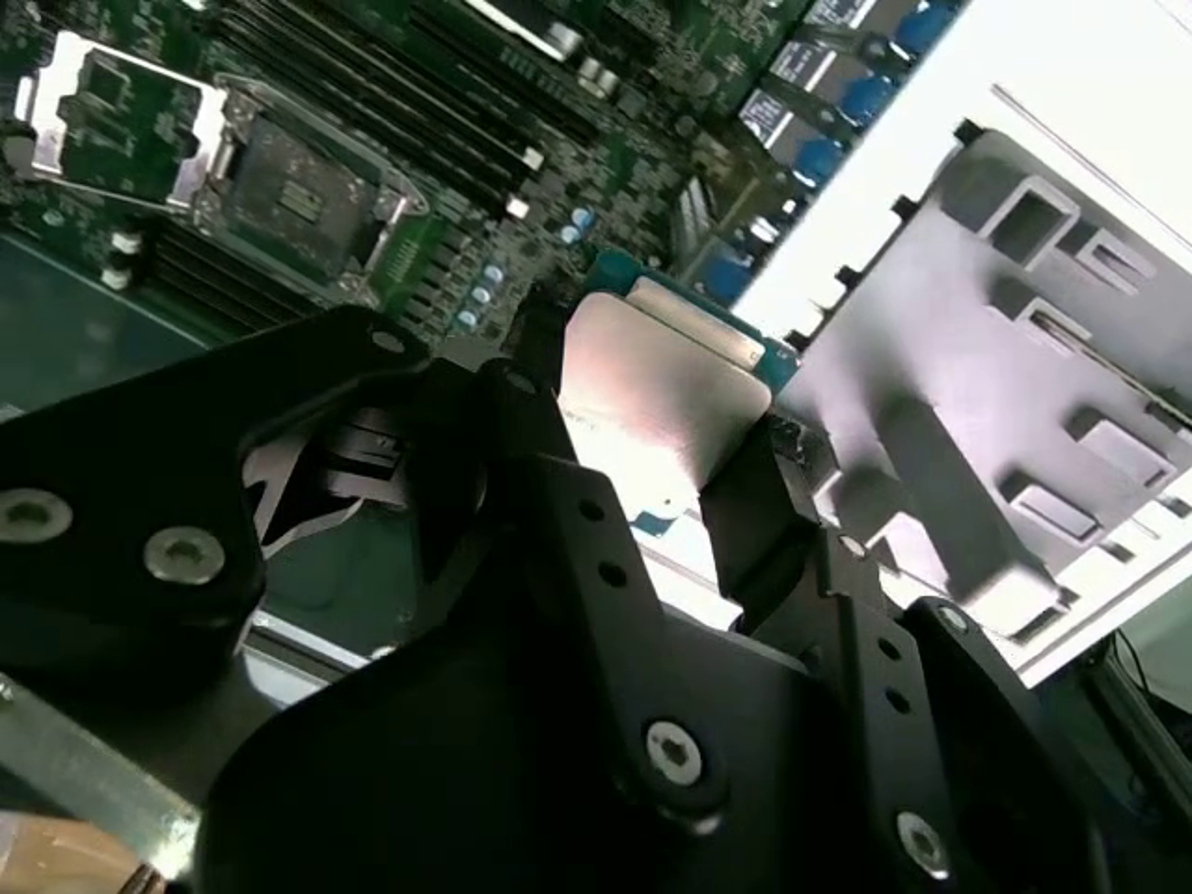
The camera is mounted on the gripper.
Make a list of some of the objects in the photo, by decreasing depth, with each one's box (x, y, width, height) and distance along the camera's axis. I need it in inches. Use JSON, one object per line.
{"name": "green motherboard", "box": [0, 0, 808, 345], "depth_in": 13.0}
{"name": "black memory slot", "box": [294, 2, 241, 162], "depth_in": 12.5}
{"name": "black memory slot", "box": [218, 11, 290, 205], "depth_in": 12.1}
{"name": "black memory slot", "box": [408, 6, 192, 139], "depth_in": 12.0}
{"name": "silver metal bracket", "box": [15, 30, 212, 182], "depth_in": 10.9}

